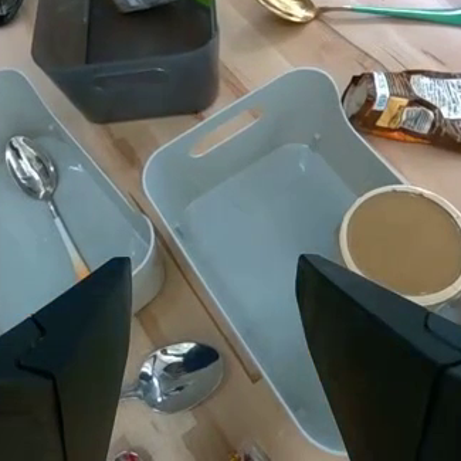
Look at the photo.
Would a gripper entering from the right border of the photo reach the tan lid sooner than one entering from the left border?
Yes.
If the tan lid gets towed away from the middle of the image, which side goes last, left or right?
Left.
